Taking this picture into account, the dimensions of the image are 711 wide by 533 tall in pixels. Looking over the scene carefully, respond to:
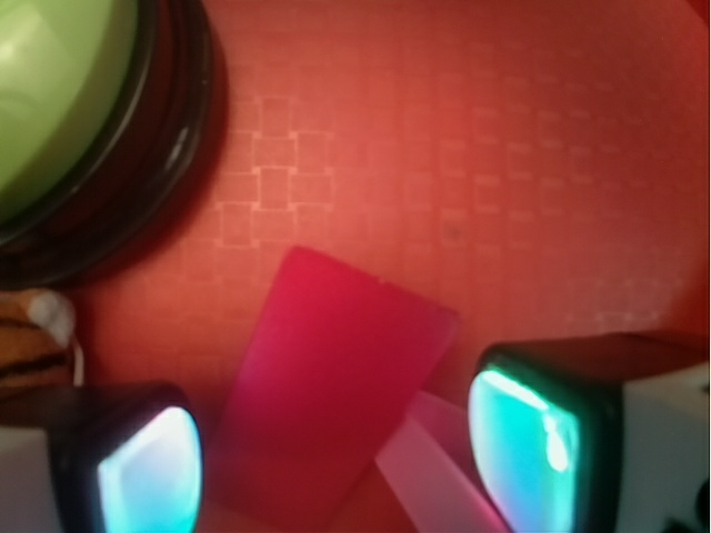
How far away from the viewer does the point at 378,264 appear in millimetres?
84

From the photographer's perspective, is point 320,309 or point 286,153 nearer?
point 320,309

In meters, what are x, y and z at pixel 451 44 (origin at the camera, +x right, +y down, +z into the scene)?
(0.028, -0.055, 0.086)

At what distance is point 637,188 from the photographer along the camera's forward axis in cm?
8.7

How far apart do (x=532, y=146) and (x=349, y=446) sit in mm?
80

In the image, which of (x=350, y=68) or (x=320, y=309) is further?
(x=350, y=68)

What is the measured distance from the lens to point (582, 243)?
3.38 inches

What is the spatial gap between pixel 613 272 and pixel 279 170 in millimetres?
84

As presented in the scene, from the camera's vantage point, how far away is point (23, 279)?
0.226 feet

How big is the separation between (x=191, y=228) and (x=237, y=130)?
0.025m

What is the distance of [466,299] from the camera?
0.084 meters

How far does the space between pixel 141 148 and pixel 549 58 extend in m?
0.097

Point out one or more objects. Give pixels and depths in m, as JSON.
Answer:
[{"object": "waffle-textured red tray", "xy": [467, 166], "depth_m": 0.085}]

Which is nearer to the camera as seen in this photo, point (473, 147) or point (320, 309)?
point (320, 309)

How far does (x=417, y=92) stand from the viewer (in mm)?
86

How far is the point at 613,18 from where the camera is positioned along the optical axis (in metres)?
0.089

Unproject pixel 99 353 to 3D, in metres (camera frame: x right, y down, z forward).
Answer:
(-0.054, 0.018, 0.080)

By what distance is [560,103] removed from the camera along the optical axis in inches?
3.43
